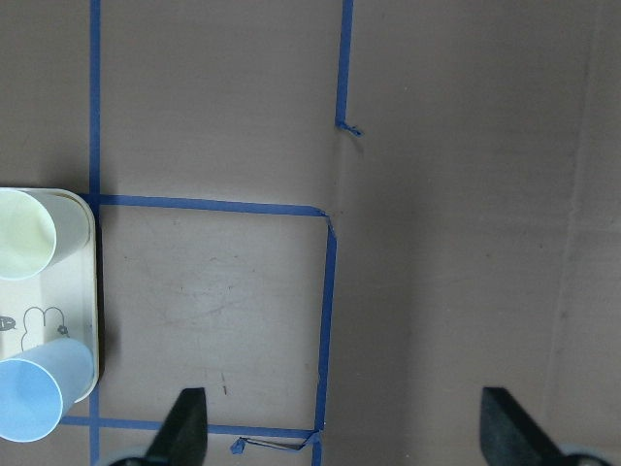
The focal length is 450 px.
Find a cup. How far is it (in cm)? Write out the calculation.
Pixel: (63, 381)
Endpoints: (47, 343), (47, 434)
Size in the image = 434 − 343 = 91 px
True size ≈ 8.2 cm
Depth = focal length × true size ÷ size in the image = 450 × 8.2 ÷ 91 = 40.5 cm
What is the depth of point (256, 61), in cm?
43.2
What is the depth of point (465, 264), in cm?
45.9
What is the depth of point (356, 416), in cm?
47.9
